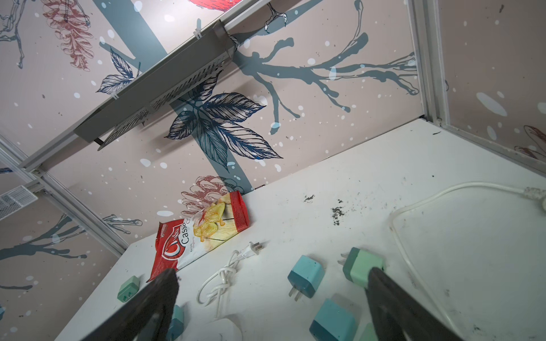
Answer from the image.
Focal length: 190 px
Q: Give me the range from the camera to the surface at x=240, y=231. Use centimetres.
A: Around 49.3 centimetres
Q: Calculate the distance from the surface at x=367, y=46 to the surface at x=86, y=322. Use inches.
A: Around 39.7 inches
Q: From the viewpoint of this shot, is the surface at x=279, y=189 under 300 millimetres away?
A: No
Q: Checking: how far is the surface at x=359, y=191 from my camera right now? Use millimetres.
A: Around 413 millimetres
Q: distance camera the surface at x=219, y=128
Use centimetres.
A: Around 59.6 centimetres
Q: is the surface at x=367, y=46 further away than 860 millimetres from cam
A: No
